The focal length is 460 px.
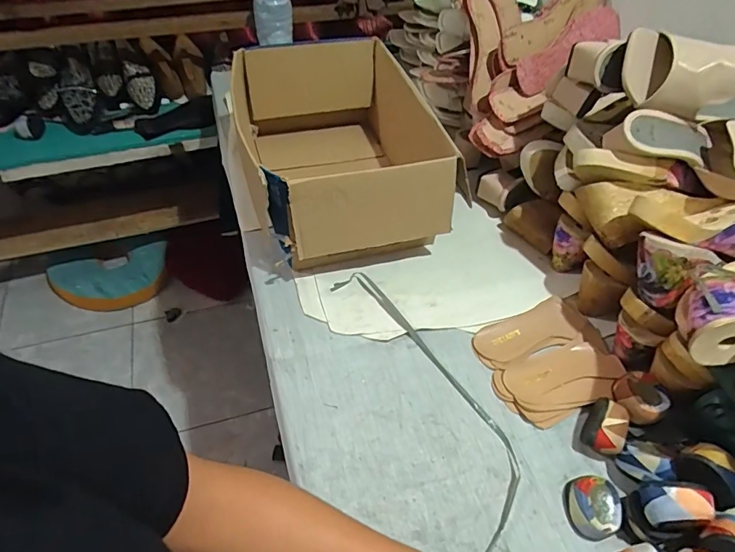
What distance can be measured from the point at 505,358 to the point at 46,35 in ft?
3.457

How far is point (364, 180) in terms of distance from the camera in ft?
1.948

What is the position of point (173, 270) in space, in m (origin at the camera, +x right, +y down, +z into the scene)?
(-0.648, -0.018, 1.543)

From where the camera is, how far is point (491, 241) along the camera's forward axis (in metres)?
0.769

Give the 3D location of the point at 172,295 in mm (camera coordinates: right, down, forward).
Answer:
(-651, 64, 1537)

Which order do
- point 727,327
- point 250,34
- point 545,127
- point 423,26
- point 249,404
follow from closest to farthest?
point 727,327, point 545,127, point 423,26, point 250,34, point 249,404

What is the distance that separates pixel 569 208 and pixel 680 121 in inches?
6.42

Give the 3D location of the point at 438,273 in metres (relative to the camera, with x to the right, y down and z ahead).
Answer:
(0.110, -0.004, 0.717)

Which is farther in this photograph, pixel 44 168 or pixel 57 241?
pixel 57 241

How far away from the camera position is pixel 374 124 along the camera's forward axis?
88.9 centimetres

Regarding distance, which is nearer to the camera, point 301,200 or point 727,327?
point 727,327

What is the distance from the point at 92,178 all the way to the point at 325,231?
1280 millimetres

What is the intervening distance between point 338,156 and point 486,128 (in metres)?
0.279

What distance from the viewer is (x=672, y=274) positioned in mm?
517

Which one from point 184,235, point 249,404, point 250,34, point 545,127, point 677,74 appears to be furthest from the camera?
point 184,235

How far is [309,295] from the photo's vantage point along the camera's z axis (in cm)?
67.8

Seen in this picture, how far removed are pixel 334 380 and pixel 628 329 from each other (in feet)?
1.244

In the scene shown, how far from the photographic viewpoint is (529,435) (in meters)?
0.577

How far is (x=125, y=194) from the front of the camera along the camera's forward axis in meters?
1.549

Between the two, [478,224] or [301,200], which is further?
[478,224]

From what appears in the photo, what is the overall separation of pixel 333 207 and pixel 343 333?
175mm

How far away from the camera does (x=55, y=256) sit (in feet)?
4.855

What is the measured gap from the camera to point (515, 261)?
0.751m
